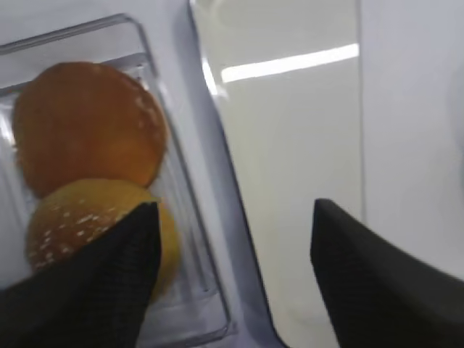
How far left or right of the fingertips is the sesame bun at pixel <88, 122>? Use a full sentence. For the fingers to line up with the sesame bun at pixel <88, 122>, the hand should shift 8.8 cm left.
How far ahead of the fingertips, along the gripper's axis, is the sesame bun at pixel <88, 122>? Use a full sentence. The approach-axis offset between the TCP and the sesame bun at pixel <88, 122> is 10.9 cm.
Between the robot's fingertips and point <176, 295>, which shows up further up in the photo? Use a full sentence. The robot's fingertips are further up in the photo.
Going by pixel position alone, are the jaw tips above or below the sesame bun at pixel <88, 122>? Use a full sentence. The jaw tips appear below the sesame bun at pixel <88, 122> in the 2D image.
